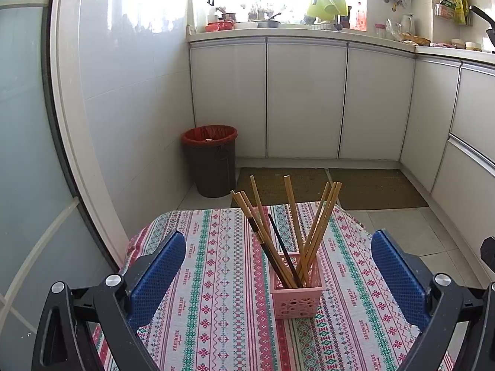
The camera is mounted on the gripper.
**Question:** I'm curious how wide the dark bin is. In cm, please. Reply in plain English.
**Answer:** 22.7 cm

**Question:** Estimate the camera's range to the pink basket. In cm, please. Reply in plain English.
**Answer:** 30.1 cm, roughly.

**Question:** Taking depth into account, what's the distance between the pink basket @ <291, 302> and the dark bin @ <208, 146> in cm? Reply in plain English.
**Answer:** The distance is about 79.1 cm.

